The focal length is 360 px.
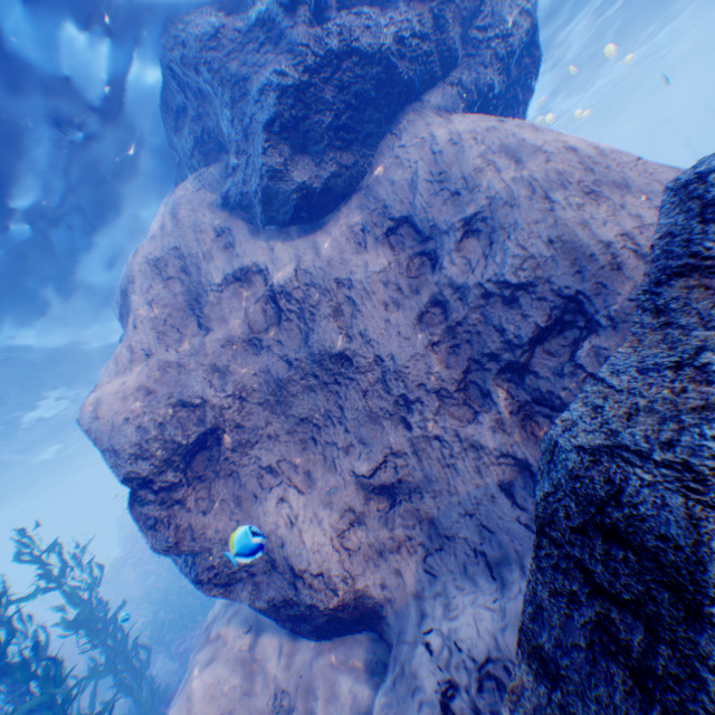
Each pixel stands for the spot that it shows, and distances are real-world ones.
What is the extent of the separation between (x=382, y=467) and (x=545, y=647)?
3.14 m

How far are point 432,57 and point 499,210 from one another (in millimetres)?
3323

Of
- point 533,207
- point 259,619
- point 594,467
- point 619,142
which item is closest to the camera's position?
point 594,467

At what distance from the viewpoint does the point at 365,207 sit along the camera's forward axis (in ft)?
20.3

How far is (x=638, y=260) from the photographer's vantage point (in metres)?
3.88

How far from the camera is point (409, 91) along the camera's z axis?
6.05 metres

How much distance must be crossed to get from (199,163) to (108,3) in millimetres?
2650

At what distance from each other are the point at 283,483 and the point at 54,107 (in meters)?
8.24

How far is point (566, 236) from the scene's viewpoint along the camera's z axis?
4.18m

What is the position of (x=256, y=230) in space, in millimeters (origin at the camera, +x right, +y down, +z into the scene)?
(-1900, -2383, 6719)

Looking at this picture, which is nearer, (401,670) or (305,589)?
(401,670)

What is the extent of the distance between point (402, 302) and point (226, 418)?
128 inches

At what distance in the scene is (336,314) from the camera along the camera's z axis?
5699mm

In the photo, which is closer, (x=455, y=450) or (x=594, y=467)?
(x=594, y=467)

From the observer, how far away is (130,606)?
19.8 metres

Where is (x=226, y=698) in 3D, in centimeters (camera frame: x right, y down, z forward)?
(-172, 448, 469)

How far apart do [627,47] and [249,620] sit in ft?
117

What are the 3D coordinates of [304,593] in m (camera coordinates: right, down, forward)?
(-0.67, 2.99, 4.52)

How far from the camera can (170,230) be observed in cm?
708

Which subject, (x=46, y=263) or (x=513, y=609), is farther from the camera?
(x=46, y=263)

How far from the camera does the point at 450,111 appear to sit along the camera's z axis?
6.43 m

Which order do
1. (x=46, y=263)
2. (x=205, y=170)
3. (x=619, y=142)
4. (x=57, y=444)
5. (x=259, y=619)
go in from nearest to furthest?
(x=259, y=619) < (x=205, y=170) < (x=46, y=263) < (x=57, y=444) < (x=619, y=142)

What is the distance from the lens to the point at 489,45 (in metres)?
6.28
